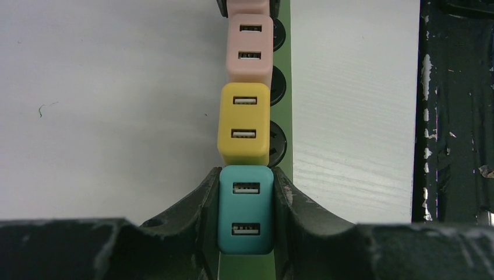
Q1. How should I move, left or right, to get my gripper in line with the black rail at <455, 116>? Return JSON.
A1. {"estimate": "right"}

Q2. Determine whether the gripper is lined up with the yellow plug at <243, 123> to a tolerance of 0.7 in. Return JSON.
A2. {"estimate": false}

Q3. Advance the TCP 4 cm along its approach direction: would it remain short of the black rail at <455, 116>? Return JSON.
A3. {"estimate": true}

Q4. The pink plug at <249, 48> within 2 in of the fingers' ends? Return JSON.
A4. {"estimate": false}

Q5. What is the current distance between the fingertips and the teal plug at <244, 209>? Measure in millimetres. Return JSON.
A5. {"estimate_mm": 39}

